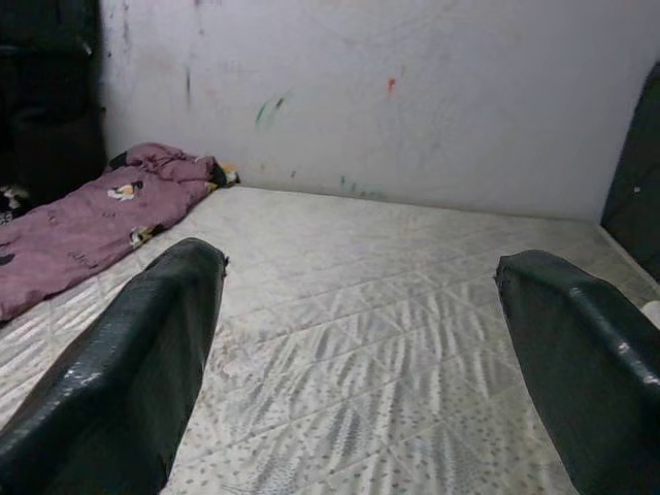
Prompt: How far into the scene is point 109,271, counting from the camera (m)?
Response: ~0.982 m

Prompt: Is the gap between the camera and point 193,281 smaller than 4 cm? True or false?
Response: False

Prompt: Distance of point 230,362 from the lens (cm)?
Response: ~71.2 cm

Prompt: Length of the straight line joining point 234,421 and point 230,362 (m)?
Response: ~0.127 m

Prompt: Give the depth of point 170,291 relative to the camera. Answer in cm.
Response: ~7.1 cm

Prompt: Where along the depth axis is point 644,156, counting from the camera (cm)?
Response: ~111.5 cm

